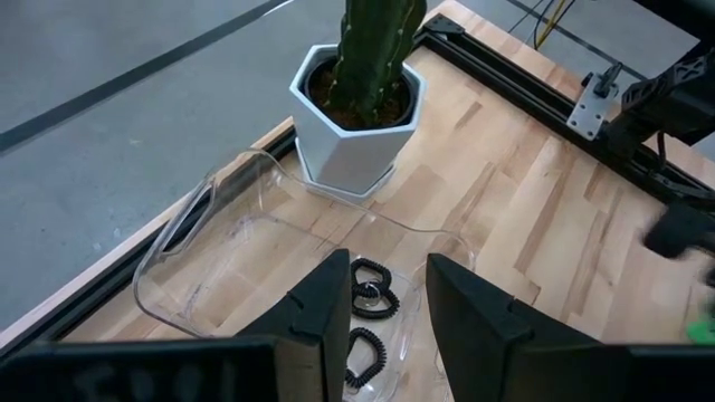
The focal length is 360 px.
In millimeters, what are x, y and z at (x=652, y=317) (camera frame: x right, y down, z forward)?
(379, 146, 464)

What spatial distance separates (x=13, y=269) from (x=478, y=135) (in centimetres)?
137.9

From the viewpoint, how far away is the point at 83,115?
1.386 meters

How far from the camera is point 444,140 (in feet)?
1.783

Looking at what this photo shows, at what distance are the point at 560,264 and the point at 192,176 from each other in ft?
4.140

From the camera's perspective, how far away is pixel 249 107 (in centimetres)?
155.9

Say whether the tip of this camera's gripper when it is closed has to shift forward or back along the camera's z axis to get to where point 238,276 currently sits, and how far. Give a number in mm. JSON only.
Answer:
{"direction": "forward", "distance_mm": 278}

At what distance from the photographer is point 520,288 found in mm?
447

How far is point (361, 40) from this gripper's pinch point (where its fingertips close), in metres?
0.295

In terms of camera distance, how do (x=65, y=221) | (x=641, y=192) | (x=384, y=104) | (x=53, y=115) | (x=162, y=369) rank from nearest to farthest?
(x=162, y=369) → (x=384, y=104) → (x=641, y=192) → (x=65, y=221) → (x=53, y=115)

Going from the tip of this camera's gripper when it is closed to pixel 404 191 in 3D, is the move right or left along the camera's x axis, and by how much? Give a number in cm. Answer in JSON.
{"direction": "right", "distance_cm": 4.9}

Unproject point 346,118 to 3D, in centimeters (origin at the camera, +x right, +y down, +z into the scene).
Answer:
(-1.7, -10.5, 44.2)

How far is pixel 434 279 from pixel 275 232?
0.343 m

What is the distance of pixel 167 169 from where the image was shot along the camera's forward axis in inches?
52.95

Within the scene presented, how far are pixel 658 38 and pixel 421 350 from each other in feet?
9.824

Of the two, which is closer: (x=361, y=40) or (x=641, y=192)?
(x=361, y=40)

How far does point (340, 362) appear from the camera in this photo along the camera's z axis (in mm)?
85

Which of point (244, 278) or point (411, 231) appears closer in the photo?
point (244, 278)

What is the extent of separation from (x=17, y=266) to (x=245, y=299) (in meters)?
1.179

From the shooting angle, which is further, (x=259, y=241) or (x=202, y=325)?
(x=259, y=241)

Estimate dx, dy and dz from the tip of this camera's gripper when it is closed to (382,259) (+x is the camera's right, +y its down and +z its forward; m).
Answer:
(0.016, 0.046, 0.320)

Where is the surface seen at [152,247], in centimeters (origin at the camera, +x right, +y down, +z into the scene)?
(-21.8, 4.5, 37.6)

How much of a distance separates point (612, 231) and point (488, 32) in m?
0.434

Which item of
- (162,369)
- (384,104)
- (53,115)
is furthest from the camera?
(53,115)

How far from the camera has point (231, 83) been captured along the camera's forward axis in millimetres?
1610

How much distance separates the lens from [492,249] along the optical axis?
0.466 m

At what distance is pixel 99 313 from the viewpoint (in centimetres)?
34.4
